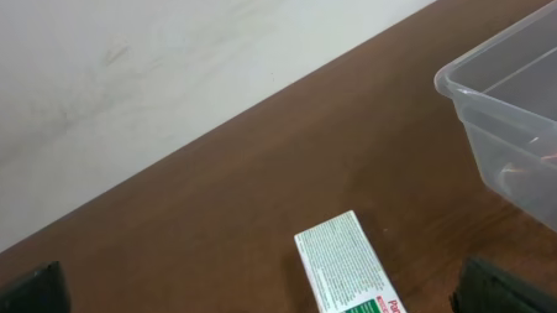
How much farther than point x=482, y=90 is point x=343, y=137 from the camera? The gap is 16.1 centimetres.
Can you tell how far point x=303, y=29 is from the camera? Point x=303, y=29 sits about 60.5 centimetres away.
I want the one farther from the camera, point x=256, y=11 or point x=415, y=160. Looks like point x=256, y=11.
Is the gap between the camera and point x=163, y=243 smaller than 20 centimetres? No.
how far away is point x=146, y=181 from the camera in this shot The depth is 59.1 centimetres.
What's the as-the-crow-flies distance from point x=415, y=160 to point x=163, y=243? Around 28.1 centimetres.
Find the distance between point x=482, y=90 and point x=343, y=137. 18.0 centimetres or so.
